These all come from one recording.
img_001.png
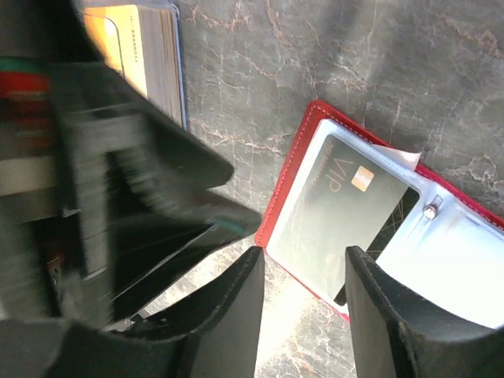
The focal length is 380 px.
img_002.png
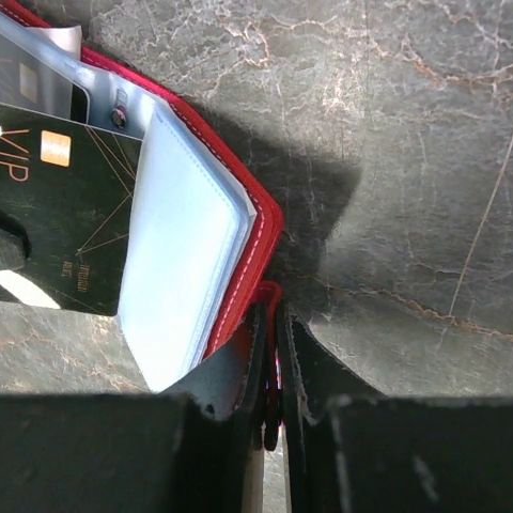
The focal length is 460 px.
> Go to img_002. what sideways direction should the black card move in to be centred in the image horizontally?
right
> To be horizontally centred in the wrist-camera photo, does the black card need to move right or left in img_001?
left
